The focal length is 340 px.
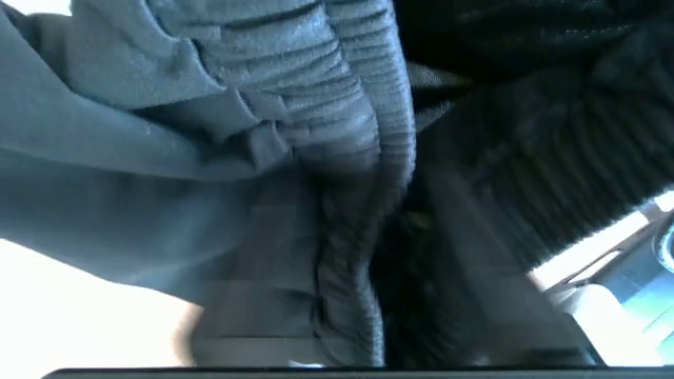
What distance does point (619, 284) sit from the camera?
14.20 inches

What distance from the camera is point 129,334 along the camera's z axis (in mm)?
1123

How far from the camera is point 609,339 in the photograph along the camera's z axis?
0.344m

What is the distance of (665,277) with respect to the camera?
0.368 metres

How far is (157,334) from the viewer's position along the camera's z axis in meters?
1.137
